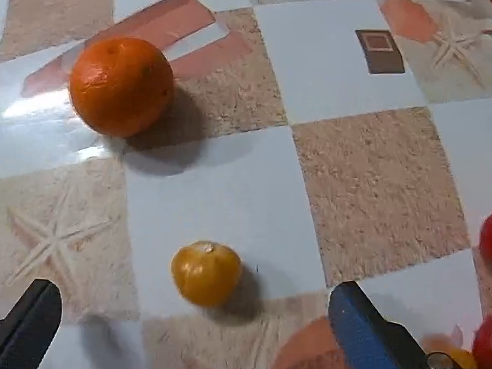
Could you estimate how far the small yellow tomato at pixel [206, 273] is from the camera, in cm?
11.1 cm.
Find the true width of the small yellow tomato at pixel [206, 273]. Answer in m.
0.022 m.
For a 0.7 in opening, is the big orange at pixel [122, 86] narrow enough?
No.
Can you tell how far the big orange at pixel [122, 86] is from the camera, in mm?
122 mm.
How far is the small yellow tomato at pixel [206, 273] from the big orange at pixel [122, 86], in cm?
6.7 cm.
